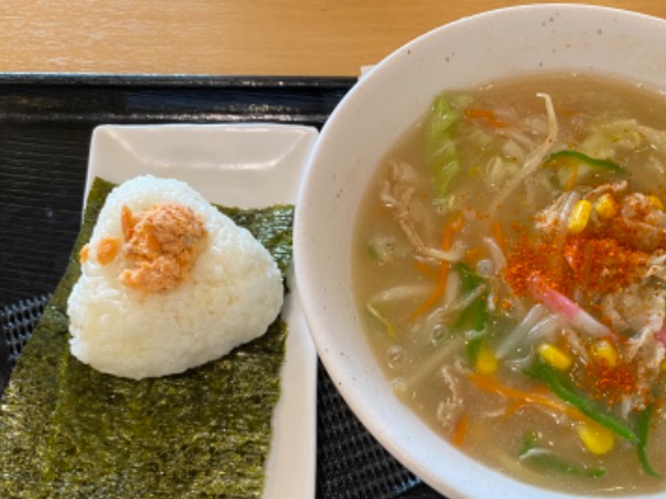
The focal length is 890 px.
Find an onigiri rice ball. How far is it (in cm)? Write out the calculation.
Pixel: (170, 309)
Edges: (69, 316), (276, 265)
Apparent size = √((276 - 69)² + (316 - 265)²) = 213 px
Real size ≈ 8.3 cm
Distance from the camera = focal length × real size / apparent size = 890 × 8.3 / 213 = 34.7 cm
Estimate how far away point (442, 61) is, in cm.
30.6
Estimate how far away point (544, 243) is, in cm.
31.1
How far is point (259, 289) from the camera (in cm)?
35.2
